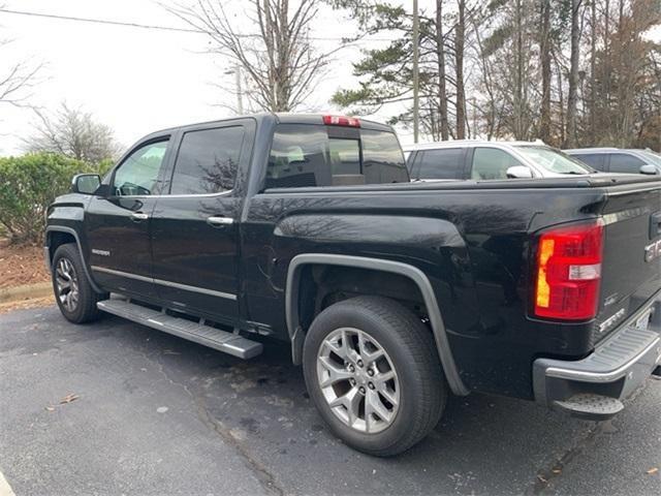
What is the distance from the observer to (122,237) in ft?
13.8

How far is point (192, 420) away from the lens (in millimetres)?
3074

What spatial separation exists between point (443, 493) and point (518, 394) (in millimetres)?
636

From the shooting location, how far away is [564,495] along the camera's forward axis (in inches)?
90.0

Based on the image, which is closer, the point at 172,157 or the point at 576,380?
the point at 576,380

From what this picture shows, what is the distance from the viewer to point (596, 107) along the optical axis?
838 inches

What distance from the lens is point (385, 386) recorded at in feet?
8.34

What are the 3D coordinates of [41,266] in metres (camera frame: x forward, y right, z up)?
(7.57, -4.62, -0.29)

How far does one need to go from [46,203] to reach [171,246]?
5.65 metres

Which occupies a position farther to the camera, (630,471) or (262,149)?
(262,149)

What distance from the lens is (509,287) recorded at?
6.80ft

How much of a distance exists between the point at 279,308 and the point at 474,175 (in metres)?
4.95

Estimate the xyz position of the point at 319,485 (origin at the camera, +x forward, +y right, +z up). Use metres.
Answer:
(2.41, -0.06, -1.20)

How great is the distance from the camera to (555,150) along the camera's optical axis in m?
7.79

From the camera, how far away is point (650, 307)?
8.97ft

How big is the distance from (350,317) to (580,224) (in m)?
1.22

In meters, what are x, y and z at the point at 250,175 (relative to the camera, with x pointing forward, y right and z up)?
(3.19, -0.54, 0.49)

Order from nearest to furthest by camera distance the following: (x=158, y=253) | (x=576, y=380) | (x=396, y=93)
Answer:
(x=576, y=380) → (x=158, y=253) → (x=396, y=93)

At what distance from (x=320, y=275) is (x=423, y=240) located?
796mm

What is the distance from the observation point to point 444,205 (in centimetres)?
224

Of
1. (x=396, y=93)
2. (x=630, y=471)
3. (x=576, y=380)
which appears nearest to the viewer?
(x=576, y=380)

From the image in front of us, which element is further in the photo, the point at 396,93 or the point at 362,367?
the point at 396,93

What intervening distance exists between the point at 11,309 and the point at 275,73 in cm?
558
